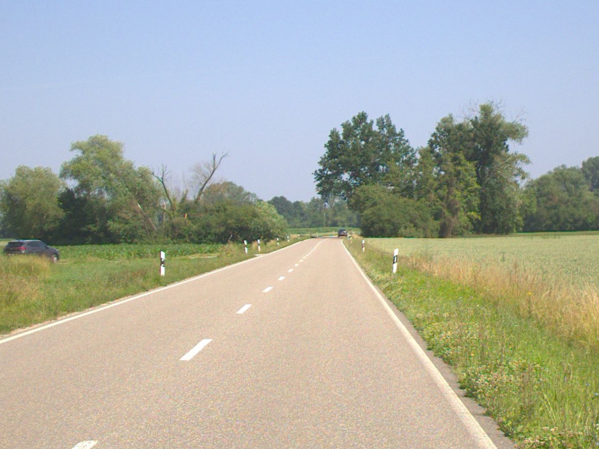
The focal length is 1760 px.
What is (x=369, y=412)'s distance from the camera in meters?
14.8

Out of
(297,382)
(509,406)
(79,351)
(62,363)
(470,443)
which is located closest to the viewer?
(470,443)

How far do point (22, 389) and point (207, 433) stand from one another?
421 centimetres

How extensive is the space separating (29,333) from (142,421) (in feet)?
40.0

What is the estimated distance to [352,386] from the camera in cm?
1724

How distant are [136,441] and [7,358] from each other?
855cm

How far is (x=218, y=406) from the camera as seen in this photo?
15159 mm

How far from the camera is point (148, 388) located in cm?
1701

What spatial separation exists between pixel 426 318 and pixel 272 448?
17.5 m

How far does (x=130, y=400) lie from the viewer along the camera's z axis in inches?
618

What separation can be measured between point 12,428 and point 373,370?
6146 millimetres

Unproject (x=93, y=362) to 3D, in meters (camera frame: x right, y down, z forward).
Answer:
(-2.33, 1.55, 20.03)

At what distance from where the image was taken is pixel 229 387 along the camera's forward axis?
17.1 meters

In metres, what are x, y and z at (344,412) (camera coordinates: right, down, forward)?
(0.38, 1.57, 14.79)

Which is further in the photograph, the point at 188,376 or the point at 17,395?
the point at 188,376

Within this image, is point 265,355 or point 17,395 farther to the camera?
point 265,355

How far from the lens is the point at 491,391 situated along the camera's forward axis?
15784 mm

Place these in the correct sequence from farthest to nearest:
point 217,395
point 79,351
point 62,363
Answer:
1. point 79,351
2. point 62,363
3. point 217,395

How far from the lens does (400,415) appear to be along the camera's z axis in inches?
569

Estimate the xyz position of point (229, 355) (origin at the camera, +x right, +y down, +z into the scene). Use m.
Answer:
(-0.84, 1.56, 21.13)

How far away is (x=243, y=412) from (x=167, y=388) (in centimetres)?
234

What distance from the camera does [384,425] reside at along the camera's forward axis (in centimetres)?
1380

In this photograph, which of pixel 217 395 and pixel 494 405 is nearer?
pixel 494 405
